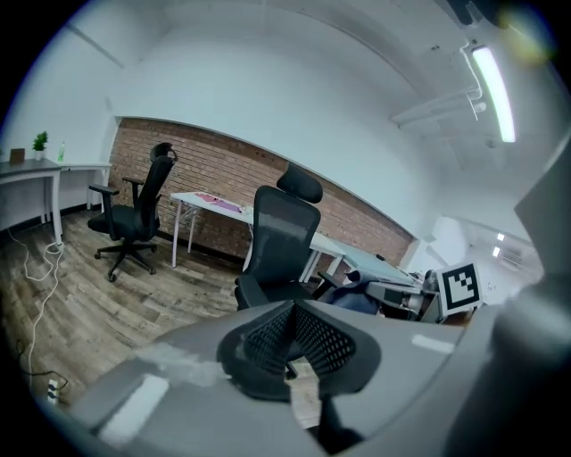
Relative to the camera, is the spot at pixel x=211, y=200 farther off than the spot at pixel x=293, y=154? no
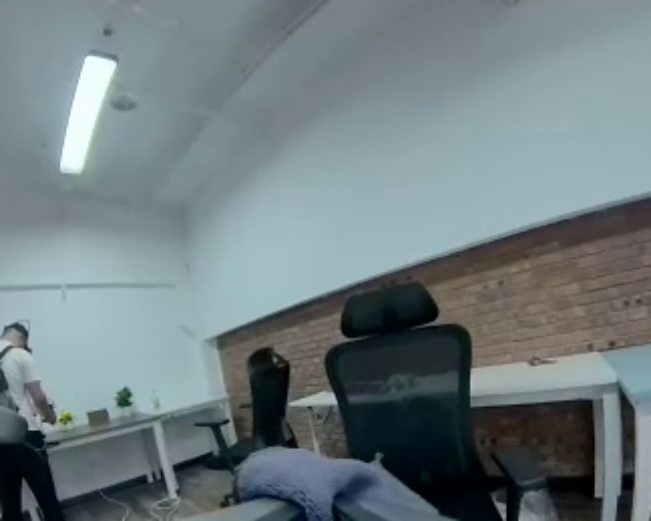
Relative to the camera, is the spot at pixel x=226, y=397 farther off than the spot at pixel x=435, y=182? yes
